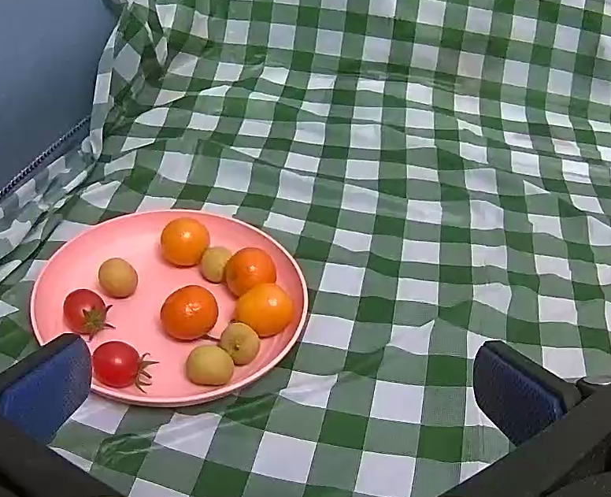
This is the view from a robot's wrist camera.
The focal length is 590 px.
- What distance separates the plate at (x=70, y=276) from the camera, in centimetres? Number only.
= 42.4
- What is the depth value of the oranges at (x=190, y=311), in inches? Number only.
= 15.3
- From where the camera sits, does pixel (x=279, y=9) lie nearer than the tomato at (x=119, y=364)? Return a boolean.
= False
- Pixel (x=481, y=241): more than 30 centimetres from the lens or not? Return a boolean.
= True
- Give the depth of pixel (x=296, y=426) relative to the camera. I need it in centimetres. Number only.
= 35.7
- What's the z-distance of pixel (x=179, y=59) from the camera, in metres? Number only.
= 0.708
